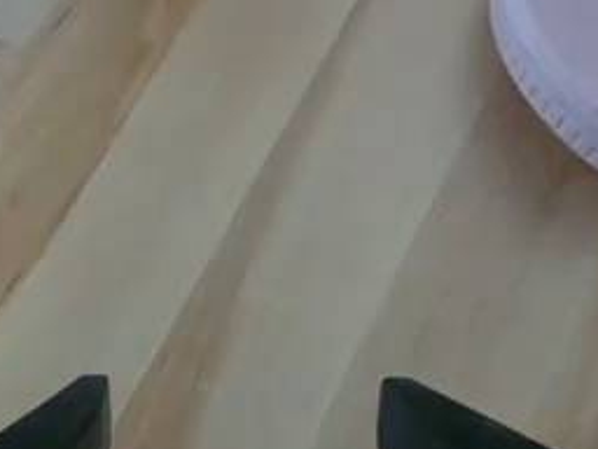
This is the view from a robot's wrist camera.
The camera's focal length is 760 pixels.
- What depth would a depth sensor at the camera report for pixel (x=295, y=24) (centimeters)? A rough figure will do. Number only.
= 23
- i need the depth for pixel (x=206, y=270)
I need it in centimeters. A rough figure will do. Number only.
= 21
- How far away from the viewer does pixel (x=255, y=12) sit (centimeters)? A rough figure will do. Number only.
= 24
- Where along the depth axis is pixel (x=529, y=265), counting from the camera (centimeters)? A rough figure will do. Number only.
= 21
- Determine the distance from pixel (x=206, y=270) to pixel (x=482, y=267). I need it in centimeters. A rough figure will do. Number only.
= 7
- What depth does the camera see pixel (x=482, y=267) at (centimeters)? A rough figure will do. Number only.
= 21
